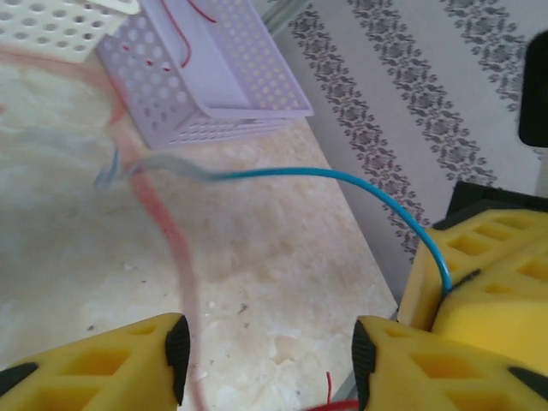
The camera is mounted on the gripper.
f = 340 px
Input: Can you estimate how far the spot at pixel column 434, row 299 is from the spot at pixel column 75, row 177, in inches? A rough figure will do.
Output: 10 inches
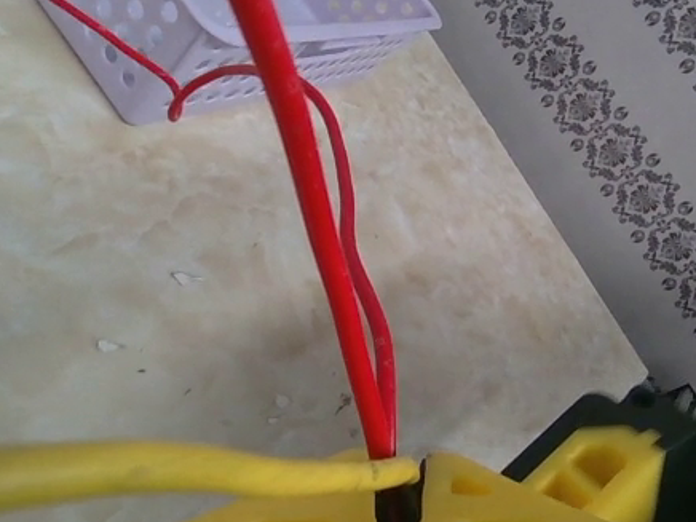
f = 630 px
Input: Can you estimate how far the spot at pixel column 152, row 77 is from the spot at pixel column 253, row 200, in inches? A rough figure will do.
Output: 3 inches
